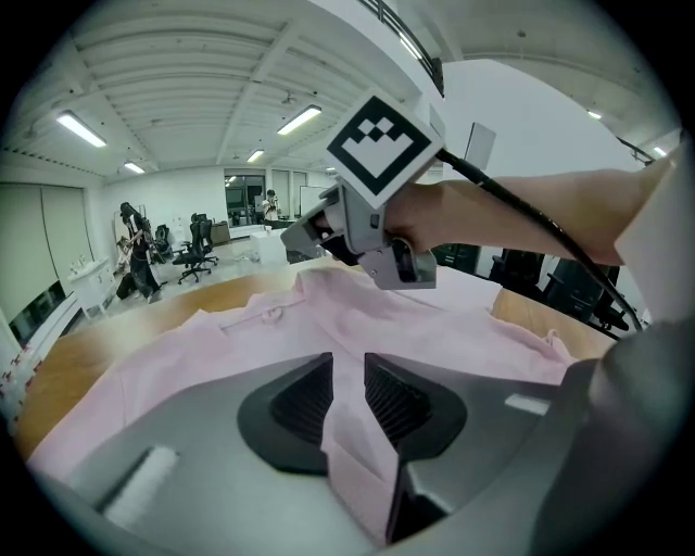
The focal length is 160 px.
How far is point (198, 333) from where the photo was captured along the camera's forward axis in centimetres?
15.7

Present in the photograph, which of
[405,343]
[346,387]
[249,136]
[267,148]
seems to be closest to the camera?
[346,387]

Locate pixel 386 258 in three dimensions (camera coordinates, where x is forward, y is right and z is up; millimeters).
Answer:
(143, 36, 15)

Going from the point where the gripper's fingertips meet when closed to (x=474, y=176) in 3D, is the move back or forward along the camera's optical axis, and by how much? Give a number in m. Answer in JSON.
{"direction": "back", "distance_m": 0.023}

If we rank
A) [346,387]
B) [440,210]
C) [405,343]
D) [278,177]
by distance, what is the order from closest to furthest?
1. [440,210]
2. [346,387]
3. [405,343]
4. [278,177]

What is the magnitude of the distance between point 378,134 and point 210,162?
6.562m

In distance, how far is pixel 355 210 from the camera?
0.116m

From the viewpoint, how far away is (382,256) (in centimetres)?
14.4

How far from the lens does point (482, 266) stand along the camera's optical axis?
6.905 ft

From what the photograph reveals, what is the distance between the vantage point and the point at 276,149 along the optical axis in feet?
12.876

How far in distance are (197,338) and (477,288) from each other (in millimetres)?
515

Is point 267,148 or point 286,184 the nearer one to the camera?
point 267,148

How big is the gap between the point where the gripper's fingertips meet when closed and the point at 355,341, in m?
0.089

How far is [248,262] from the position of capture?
133.70 inches

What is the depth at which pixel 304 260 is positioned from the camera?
1.216m

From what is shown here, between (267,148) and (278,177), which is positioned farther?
(278,177)

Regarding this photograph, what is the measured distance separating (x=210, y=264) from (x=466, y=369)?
175.17 inches

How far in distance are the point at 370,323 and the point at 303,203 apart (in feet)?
16.789

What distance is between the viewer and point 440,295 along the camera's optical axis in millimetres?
280

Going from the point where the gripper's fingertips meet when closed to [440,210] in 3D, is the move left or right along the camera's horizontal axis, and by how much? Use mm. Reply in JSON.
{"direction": "right", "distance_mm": 66}

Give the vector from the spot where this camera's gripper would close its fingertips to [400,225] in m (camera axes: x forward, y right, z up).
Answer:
(0.022, 0.038, 0.096)

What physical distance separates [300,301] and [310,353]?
0.335 feet

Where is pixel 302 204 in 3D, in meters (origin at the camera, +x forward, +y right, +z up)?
(4.642, -1.283, 2.128)

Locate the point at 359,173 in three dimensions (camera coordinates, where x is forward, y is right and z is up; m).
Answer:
(0.098, 0.010, 0.067)

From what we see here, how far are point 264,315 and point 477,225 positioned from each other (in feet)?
0.885

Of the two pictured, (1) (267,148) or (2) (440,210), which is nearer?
(2) (440,210)

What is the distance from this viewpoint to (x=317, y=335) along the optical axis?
20.2cm
